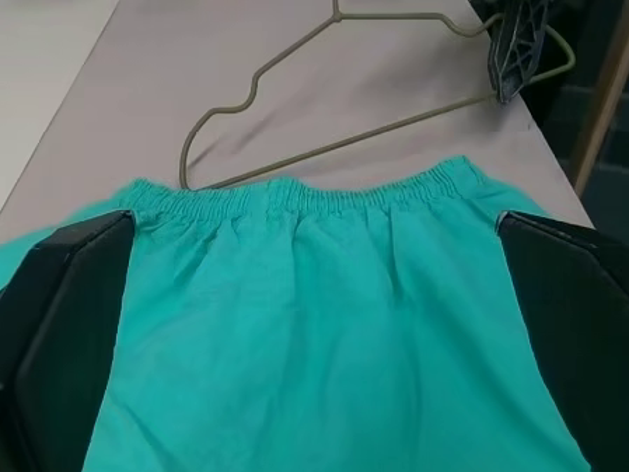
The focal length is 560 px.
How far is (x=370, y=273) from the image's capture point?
285 millimetres

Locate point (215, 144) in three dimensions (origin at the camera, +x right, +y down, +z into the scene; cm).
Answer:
(-7.4, -6.7, 40.1)

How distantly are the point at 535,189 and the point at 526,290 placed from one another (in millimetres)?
277

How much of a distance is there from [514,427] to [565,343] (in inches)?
6.62

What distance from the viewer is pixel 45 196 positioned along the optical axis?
36.9 cm

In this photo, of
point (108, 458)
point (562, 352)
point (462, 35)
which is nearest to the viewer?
point (562, 352)

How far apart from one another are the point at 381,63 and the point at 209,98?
0.15 m

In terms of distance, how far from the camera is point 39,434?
0.211 feet

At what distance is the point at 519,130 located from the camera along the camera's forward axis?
0.40 m

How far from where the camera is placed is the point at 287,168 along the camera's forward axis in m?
0.38

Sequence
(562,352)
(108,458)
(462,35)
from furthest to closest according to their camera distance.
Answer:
(462,35)
(108,458)
(562,352)

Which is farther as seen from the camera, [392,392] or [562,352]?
[392,392]

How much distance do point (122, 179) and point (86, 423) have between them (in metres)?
0.33

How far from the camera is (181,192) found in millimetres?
338

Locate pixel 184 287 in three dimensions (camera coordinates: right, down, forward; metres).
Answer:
(-0.070, 0.027, 0.291)

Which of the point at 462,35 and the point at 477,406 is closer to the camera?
the point at 477,406

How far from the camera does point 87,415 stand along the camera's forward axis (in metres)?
0.08

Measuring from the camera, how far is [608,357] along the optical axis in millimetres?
79

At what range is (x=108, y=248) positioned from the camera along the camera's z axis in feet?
0.29

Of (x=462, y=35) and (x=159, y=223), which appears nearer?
(x=159, y=223)

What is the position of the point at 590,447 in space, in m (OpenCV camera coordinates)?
(0.039, 0.030, 0.084)

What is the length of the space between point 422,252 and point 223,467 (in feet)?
0.46
